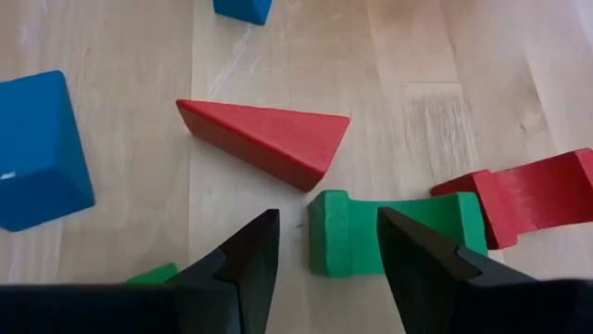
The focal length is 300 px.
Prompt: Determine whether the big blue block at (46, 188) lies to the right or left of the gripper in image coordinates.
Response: Left.

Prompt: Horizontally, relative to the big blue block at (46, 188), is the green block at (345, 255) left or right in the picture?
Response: Right.

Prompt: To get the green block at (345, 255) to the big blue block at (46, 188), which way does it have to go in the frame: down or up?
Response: Up.

